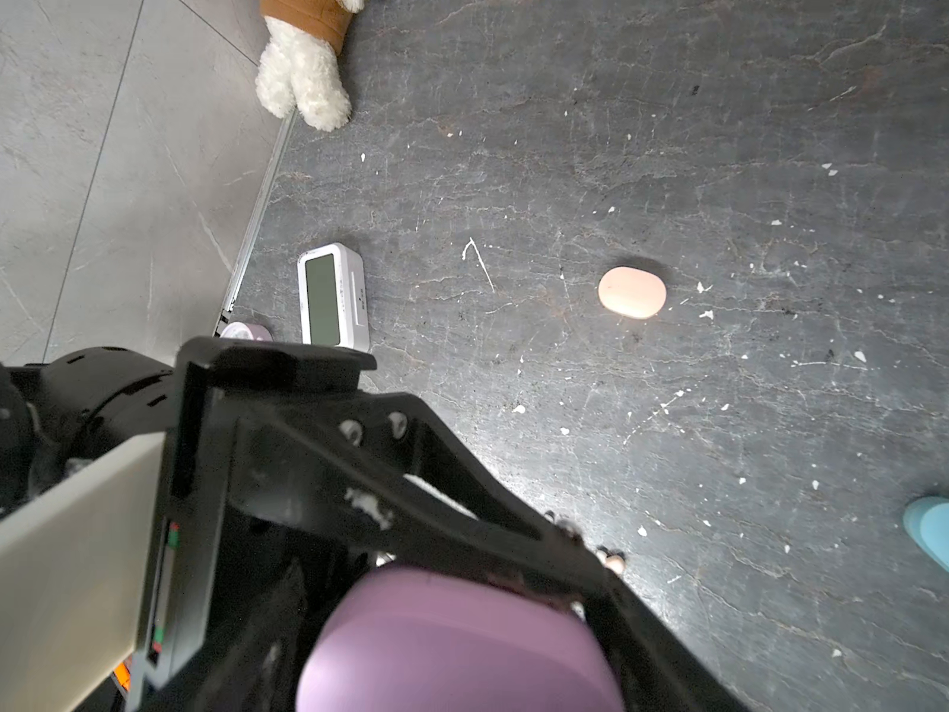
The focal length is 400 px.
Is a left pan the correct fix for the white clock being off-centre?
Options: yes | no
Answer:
yes
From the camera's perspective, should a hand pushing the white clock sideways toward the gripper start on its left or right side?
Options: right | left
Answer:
left
